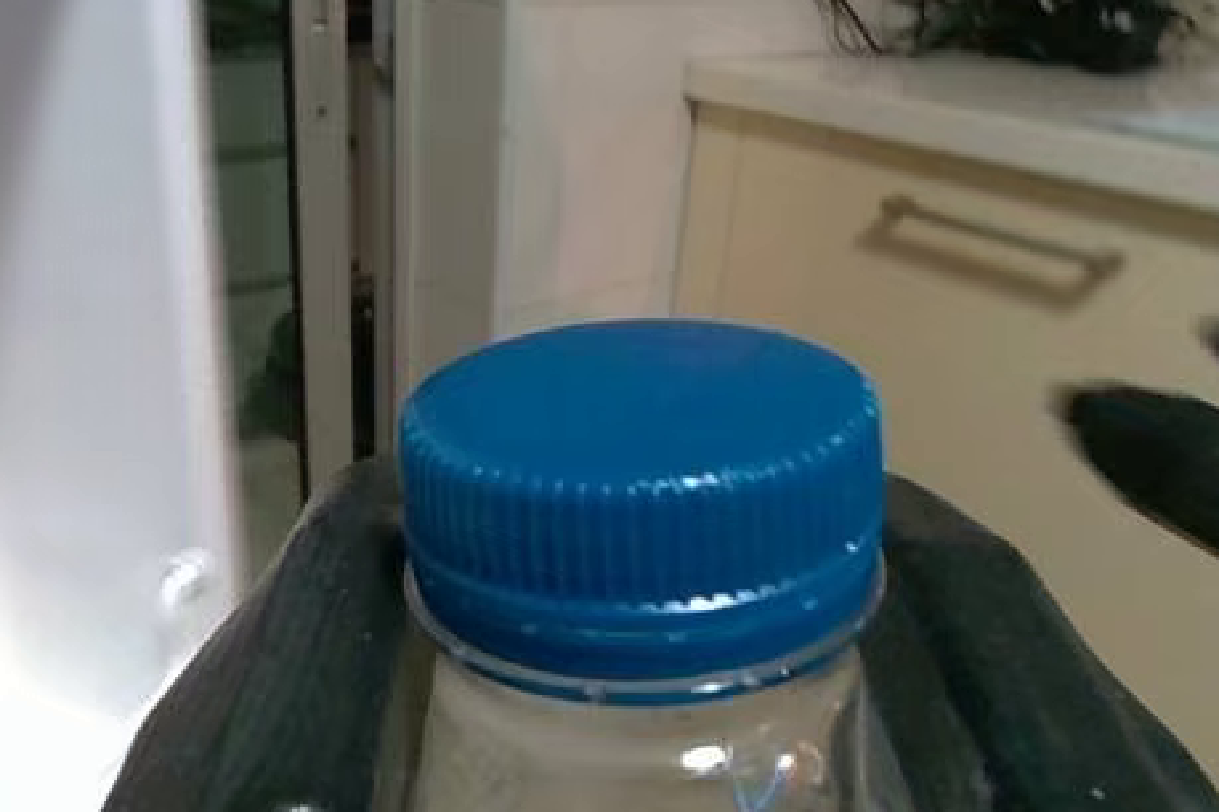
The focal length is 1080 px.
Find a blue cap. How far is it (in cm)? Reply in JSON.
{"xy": [641, 502], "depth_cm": 5.8}
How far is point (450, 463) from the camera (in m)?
0.064
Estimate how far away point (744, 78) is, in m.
0.968
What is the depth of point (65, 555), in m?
0.262
